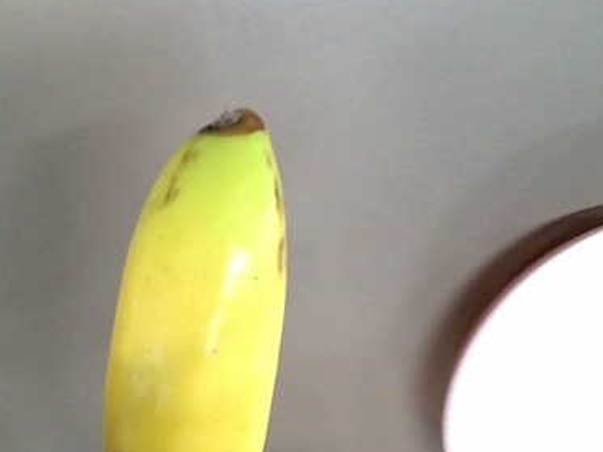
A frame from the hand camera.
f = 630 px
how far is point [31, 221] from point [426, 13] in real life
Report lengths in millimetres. 189
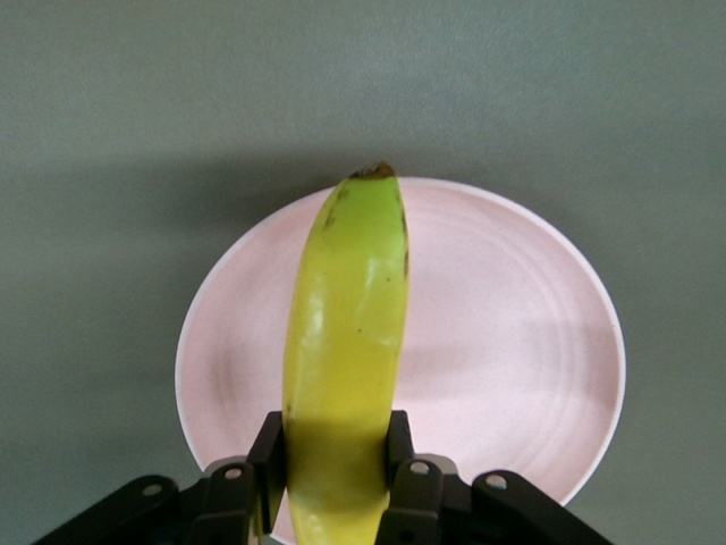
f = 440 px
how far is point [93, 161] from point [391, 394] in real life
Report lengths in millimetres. 160
